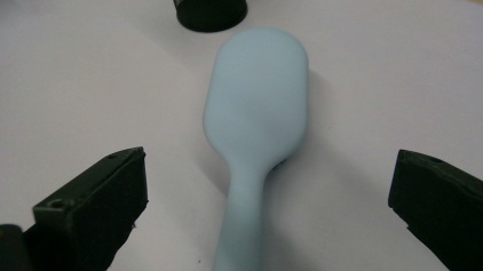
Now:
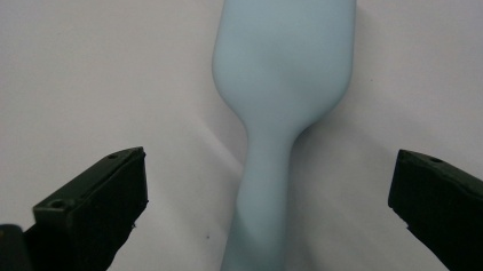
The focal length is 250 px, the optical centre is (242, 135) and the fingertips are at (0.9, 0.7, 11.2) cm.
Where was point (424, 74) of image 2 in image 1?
[371, 121]
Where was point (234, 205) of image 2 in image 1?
[220, 231]
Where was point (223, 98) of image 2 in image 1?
[209, 142]
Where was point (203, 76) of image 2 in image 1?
[195, 128]
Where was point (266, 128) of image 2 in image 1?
[244, 166]
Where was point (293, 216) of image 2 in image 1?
[271, 241]
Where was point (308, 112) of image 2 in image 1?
[277, 148]
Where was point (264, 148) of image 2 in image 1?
[242, 181]
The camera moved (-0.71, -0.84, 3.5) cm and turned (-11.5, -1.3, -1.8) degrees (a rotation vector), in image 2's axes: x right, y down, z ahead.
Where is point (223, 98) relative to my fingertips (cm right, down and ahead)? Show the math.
Match in image 1: (209, 142)
Lens distortion: small
Corrected for the turn = (209, 142) rotated by (11.5, 1.3, 1.8) degrees = (215, 90)
Disparity in x = 215 - 223 = -8 px, too small to triangulate
Estimated depth ≈ 12.5 cm
Right of the camera = (x - centre x) * depth / focal length = (223 - 242) * 12.5 / 250 = -0.9 cm
Down from the camera = (y - centre y) * depth / focal length = (98 - 135) * 12.5 / 250 = -1.9 cm
From the fingertips = (right, down, depth) - fingertips = (-0.9, -1.9, 12.5) - (0.9, 0.7, 11.2) = (-1.8, -2.6, 1.3) cm
If I closed now, would that point be between the fingertips? no
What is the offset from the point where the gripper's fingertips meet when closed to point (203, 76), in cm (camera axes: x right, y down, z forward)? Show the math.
Match in image 1: (195, 128)
Lens distortion: small
Corrected for the turn = (195, 128) rotated by (11.5, 1.3, 1.8) degrees = (201, 76)
Disparity in x = 201 - 203 = -2 px, too small to triangulate
Estimated depth ≈ 16.5 cm
Right of the camera = (x - centre x) * depth / focal length = (203 - 242) * 16.5 / 250 = -2.6 cm
Down from the camera = (y - centre y) * depth / focal length = (76 - 135) * 16.5 / 250 = -3.9 cm
From the fingertips = (right, down, depth) - fingertips = (-2.6, -3.9, 16.5) - (0.9, 0.7, 11.2) = (-3.5, -4.6, 5.3) cm
If I closed now, would that point be between the fingertips? no
